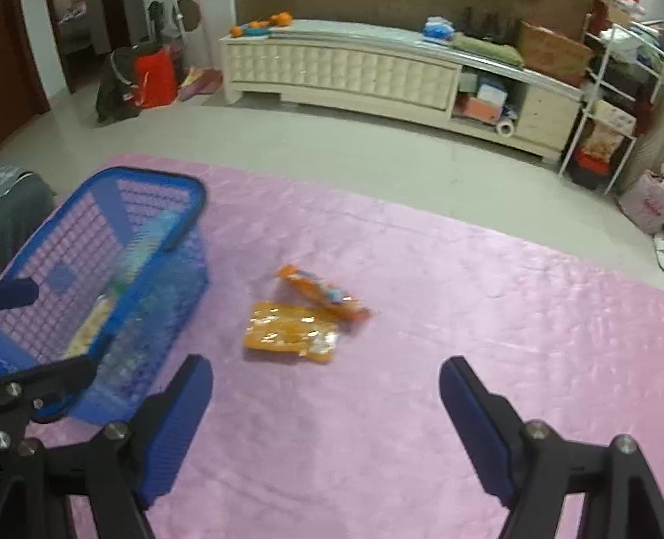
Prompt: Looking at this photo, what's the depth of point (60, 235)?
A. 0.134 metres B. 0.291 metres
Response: B

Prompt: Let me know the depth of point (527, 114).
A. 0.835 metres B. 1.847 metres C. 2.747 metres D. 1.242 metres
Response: D

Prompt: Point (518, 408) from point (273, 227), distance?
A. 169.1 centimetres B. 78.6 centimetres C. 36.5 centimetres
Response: C

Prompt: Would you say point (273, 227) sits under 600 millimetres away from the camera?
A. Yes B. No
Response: A

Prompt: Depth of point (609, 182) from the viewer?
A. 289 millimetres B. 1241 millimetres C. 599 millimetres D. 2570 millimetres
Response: B

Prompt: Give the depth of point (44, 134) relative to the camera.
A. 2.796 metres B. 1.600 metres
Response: B

